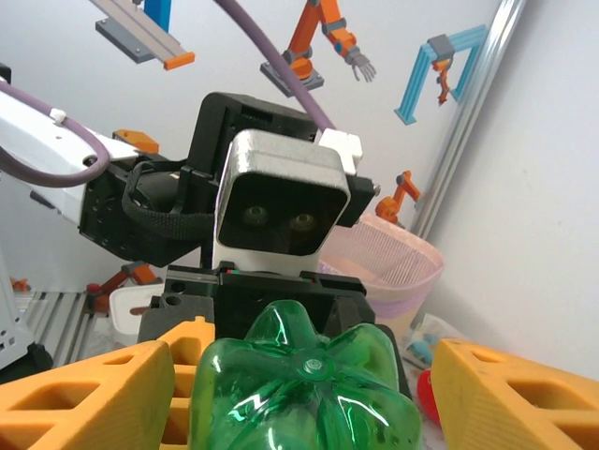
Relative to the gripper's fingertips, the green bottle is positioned 0.2 inches to the left, 0.0 inches down and 0.3 inches back.
